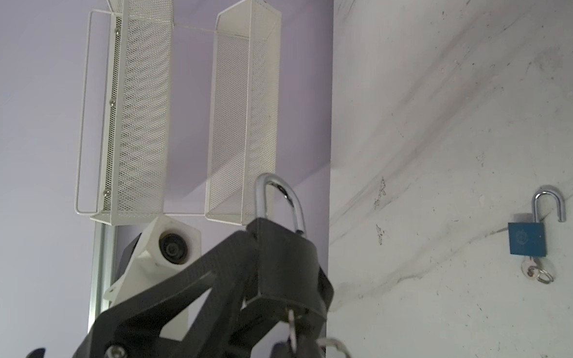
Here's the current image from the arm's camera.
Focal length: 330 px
How far away from the viewer does pixel column 519, row 4 sit? A rough figure will do.
=> 11in.
What depth would a depth sensor at the camera report for pixel column 402, row 105? A rough figure will do.
=> 17in.
Where along the depth axis is pixel column 418, row 154, counting from the camera? A rough figure will do.
=> 15in.
How far is pixel column 519, row 4 away from pixel column 246, row 263? A rough figure will do.
=> 13in.
